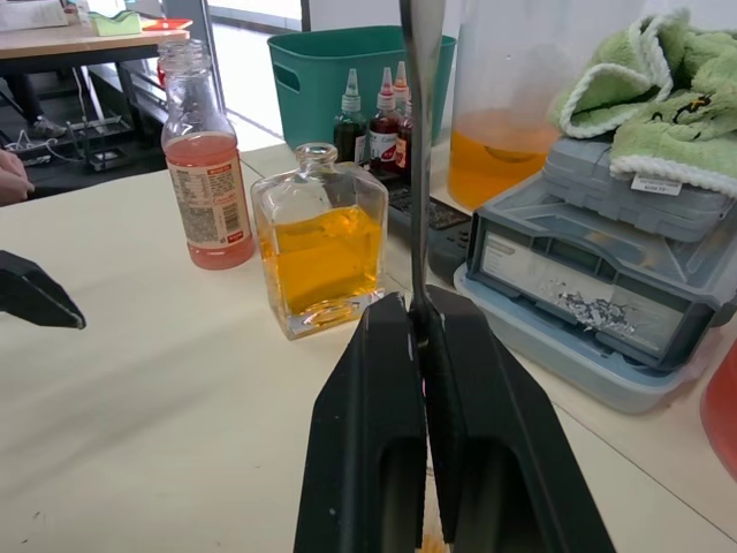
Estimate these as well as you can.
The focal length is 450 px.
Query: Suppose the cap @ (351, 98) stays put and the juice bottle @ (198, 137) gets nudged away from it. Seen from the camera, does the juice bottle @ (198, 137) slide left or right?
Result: left
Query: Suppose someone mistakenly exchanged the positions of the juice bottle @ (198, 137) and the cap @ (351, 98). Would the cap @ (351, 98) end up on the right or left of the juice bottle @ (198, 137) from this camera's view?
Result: left
